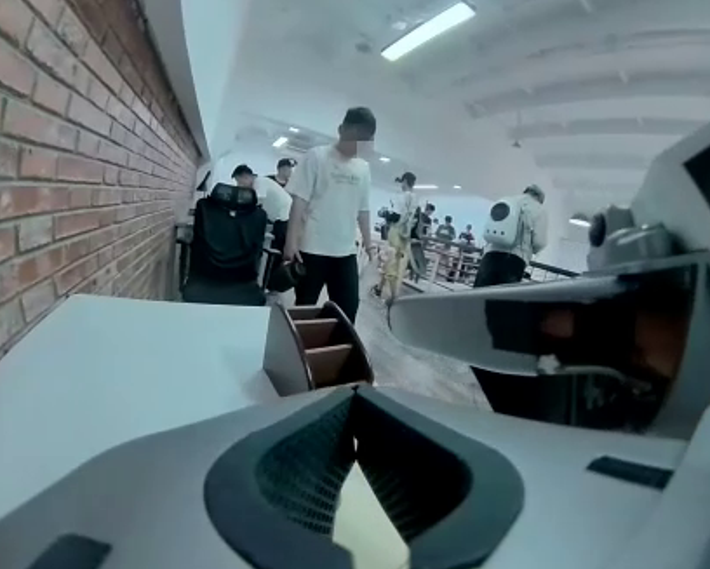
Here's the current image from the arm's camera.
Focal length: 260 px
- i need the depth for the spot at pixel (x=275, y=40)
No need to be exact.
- 232 centimeters
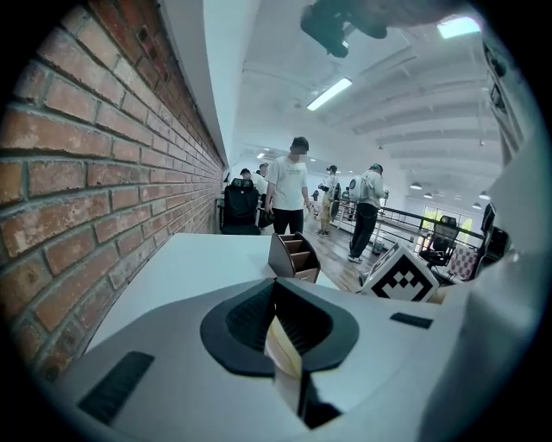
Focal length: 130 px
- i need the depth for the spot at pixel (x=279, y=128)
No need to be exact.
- 297 centimeters
